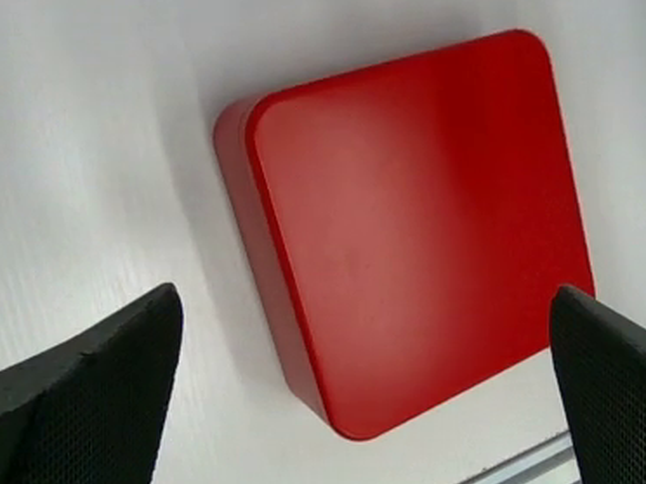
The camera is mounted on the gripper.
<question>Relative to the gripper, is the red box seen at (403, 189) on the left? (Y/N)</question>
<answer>N</answer>
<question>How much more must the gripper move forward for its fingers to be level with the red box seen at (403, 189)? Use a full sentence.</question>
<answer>In the pointing direction, the distance still to close between the jaws and the red box seen at (403, 189) is 5.9 inches.</answer>
